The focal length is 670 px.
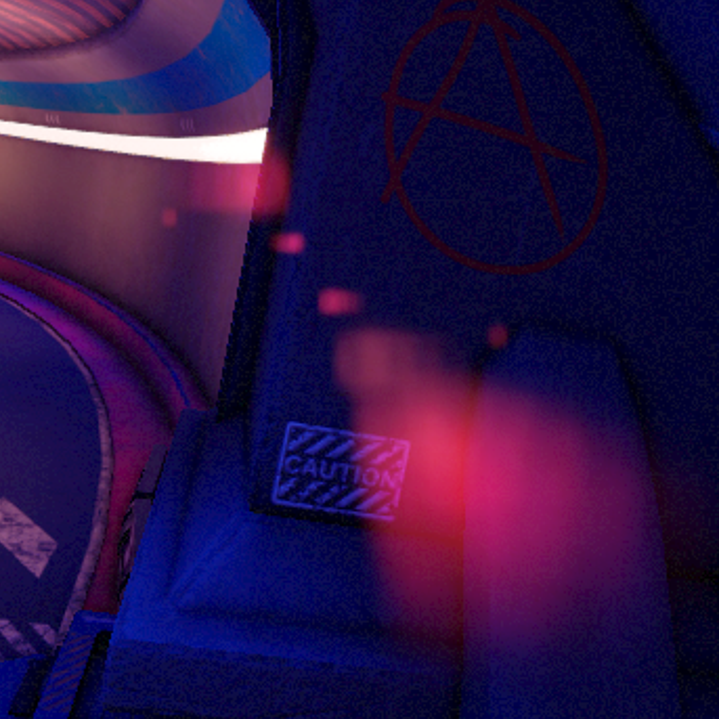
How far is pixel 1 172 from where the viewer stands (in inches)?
1371

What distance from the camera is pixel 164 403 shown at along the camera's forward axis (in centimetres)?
2017

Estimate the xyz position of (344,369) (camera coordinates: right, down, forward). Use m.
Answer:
(-0.12, 0.05, 4.71)

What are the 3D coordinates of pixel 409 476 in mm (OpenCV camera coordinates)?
(337, 798, 4982)

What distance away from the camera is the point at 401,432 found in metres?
4.89

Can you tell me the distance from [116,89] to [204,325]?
1272 cm

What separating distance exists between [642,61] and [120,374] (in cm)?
2097

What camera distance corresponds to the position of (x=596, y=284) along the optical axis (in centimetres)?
487

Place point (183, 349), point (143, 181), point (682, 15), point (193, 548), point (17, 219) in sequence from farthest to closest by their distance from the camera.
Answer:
1. point (17, 219)
2. point (143, 181)
3. point (183, 349)
4. point (193, 548)
5. point (682, 15)

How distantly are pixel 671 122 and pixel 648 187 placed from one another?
475mm

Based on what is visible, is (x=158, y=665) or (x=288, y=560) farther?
(x=288, y=560)

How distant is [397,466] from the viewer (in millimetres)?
4949

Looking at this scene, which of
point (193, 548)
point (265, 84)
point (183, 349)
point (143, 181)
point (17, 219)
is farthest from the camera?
point (17, 219)

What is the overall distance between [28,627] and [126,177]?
21.4m

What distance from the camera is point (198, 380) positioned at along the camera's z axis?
19008 millimetres

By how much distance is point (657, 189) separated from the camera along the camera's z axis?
4782mm

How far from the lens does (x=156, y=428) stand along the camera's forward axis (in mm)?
18624

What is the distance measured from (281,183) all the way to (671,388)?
404 centimetres

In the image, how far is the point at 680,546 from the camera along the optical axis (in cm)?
547

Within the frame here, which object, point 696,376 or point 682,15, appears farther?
point 696,376

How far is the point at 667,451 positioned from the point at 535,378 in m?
1.34

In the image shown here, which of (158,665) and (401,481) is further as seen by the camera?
(401,481)

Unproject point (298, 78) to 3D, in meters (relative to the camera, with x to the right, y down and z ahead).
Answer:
(-0.63, -2.91, 6.57)
